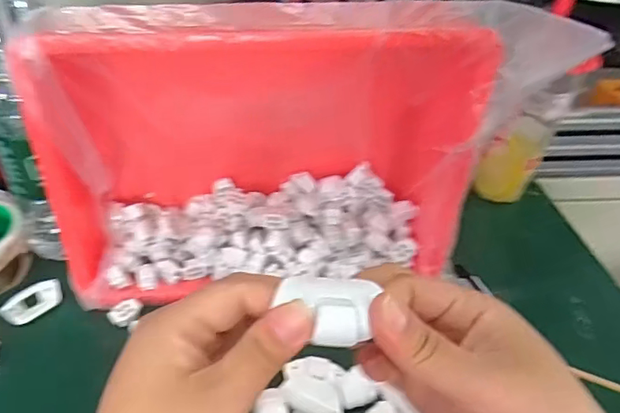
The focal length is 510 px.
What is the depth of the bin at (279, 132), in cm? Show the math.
Opposite edges: (9, 64), (500, 52)
True size ~ 42.7 cm
Apparent size = sqrt((500 - 9)**2 + (64 - 52)**2) = 491 px
Distance from the camera = focal length * true size / apparent size = 510 * 42.7 / 491 = 44.4 cm
